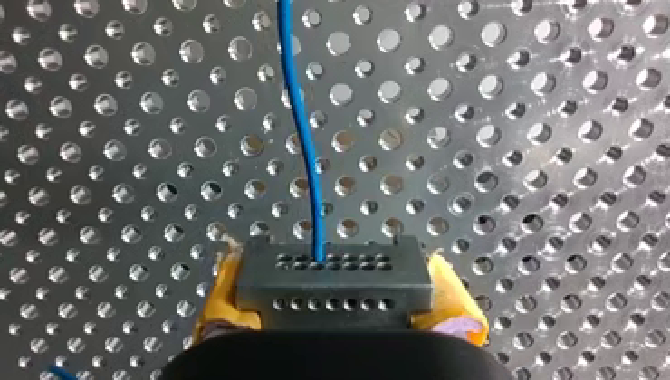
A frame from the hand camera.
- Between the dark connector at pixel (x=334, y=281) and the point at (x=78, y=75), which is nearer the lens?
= dark connector at pixel (x=334, y=281)
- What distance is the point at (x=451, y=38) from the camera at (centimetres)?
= 22
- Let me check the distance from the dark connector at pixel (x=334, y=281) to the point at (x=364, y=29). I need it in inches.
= 5
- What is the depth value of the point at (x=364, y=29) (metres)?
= 0.22
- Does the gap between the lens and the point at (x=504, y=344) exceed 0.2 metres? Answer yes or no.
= yes
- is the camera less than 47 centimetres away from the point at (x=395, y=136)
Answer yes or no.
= yes
